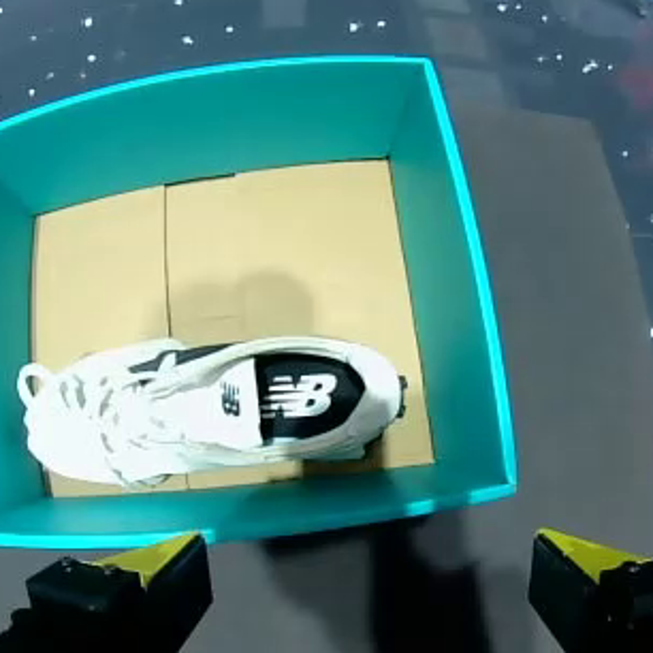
**Question:** Am I right that the white sneaker at (135, 415) is wider than 0.03 m?
**Answer:** yes

**Question:** Checking: how far is the white tongue from my camera right now?
**Answer:** about 0.262 m

**Question:** What is the distance between the camera and the teal shoebox at (225, 120)?
**Answer:** about 0.296 m

